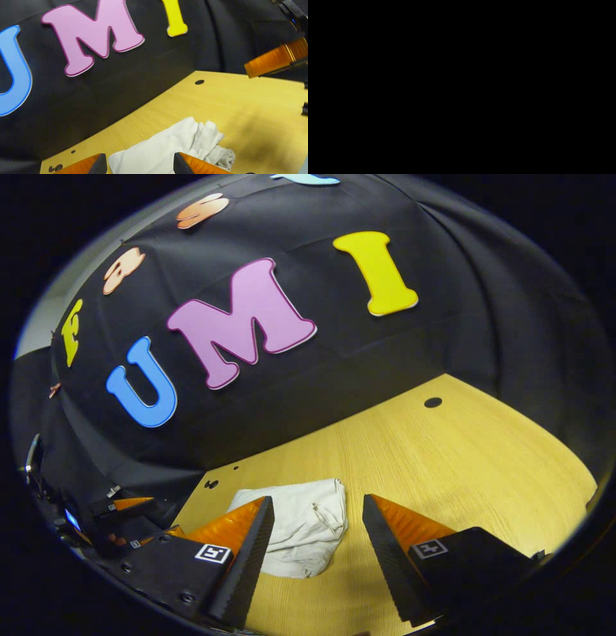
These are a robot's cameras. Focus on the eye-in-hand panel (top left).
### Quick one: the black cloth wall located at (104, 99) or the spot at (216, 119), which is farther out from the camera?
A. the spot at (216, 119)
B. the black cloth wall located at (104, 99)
B

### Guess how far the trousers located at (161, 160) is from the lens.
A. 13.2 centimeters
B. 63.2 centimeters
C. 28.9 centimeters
C

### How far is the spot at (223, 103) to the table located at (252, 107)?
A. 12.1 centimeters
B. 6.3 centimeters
A

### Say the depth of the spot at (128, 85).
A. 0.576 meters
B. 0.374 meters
A

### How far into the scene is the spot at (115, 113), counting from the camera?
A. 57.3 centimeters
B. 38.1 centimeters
A

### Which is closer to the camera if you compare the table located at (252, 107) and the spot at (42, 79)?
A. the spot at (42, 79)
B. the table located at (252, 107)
A

